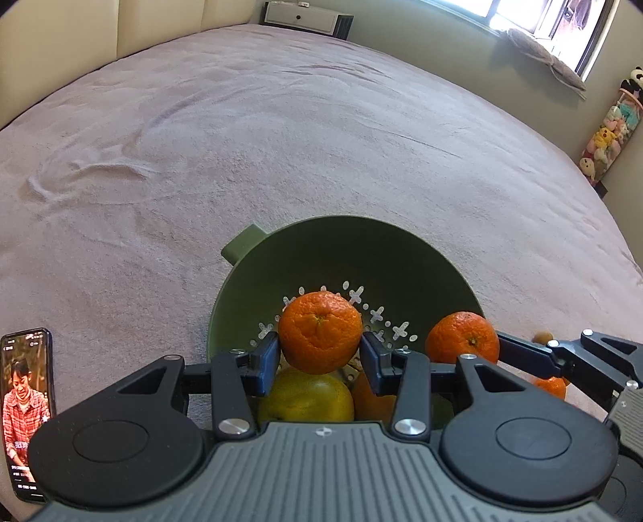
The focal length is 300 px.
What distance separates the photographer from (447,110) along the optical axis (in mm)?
764

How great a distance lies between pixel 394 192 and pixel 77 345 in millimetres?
422

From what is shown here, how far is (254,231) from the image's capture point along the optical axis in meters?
0.199

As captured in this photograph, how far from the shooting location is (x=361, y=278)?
26.6cm

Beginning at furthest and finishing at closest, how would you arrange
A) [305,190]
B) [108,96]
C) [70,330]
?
[108,96] > [305,190] > [70,330]

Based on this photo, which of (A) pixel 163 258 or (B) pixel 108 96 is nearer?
(A) pixel 163 258

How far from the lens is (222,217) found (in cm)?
30.6

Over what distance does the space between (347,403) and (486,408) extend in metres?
0.131

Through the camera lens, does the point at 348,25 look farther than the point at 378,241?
Yes

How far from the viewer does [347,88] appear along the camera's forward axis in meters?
0.661

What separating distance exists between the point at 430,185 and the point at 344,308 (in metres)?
0.383

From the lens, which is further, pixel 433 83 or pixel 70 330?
pixel 433 83

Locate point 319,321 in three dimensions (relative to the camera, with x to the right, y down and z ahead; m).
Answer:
(-0.002, 0.024, 0.134)

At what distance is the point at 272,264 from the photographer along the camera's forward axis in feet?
0.709

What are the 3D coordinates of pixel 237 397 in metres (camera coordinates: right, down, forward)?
(-0.024, 0.035, 0.075)

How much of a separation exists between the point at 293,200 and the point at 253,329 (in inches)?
6.97

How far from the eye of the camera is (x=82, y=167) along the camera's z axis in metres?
0.303

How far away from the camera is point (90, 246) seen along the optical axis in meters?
0.243

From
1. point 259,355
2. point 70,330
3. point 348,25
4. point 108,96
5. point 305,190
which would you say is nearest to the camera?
point 259,355

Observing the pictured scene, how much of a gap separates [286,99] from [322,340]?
0.555 m

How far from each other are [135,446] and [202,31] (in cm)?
140.9

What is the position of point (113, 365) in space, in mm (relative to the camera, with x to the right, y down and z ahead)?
(-168, 78, 189)

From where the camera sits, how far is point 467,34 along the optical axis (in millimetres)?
1376
